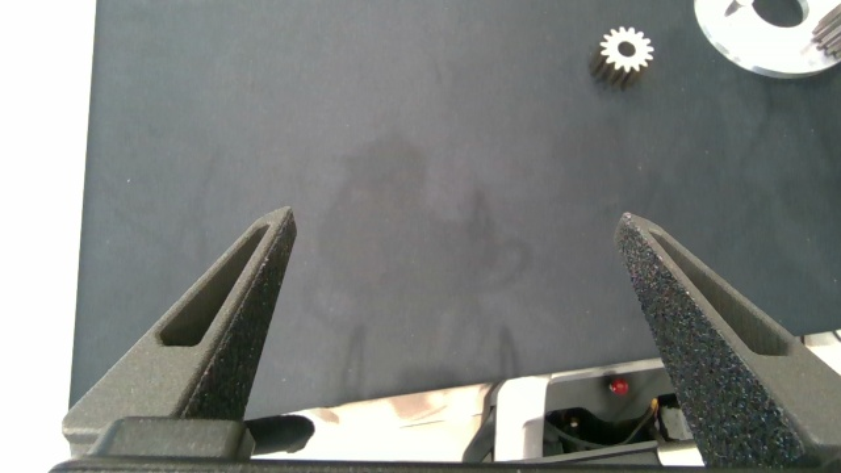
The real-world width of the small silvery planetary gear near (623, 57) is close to 1.5 inches.
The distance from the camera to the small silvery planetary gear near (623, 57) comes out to 13.4 inches.
